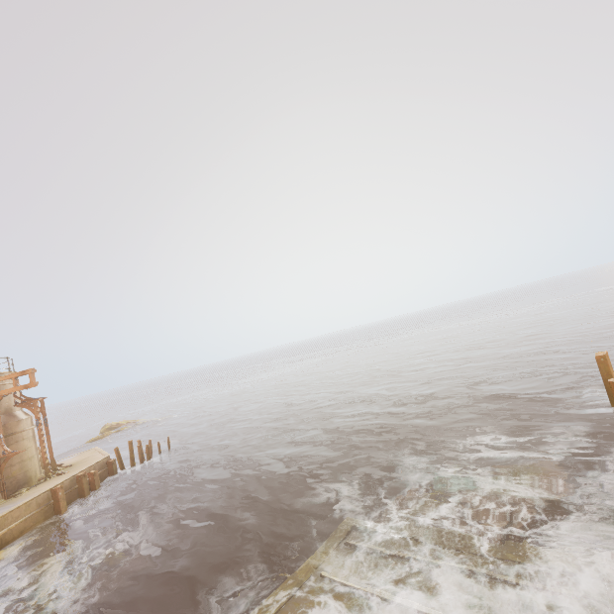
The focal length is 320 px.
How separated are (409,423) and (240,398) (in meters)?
36.8

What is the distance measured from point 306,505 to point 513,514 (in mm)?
7893

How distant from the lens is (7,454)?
1729 cm

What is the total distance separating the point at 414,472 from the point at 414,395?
1340cm

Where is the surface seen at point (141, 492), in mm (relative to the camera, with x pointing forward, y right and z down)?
(20167, -10600, 11937)

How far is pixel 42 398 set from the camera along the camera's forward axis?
66.7 feet

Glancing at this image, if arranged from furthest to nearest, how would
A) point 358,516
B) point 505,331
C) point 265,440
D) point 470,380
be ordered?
point 505,331 → point 470,380 → point 265,440 → point 358,516

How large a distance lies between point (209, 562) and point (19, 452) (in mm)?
13452

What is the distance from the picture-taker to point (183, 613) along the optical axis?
30.4 feet

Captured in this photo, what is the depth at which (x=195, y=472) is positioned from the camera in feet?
69.8

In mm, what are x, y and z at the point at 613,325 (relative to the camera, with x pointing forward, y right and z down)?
(34657, 33640, 2134)

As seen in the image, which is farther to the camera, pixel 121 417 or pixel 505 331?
pixel 121 417

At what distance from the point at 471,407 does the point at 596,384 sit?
7078 mm

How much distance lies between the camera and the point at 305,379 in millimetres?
54441

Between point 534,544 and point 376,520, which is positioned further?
point 376,520

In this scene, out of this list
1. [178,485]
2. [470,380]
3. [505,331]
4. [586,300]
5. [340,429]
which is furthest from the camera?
[586,300]

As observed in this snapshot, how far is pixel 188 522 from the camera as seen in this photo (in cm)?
1470

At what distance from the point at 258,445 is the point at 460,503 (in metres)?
16.6

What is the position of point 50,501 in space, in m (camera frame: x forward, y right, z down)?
(17.16, -13.96, 10.63)

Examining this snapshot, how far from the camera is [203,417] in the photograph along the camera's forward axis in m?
42.6

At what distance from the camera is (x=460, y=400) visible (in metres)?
22.3

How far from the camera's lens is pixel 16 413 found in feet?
64.1
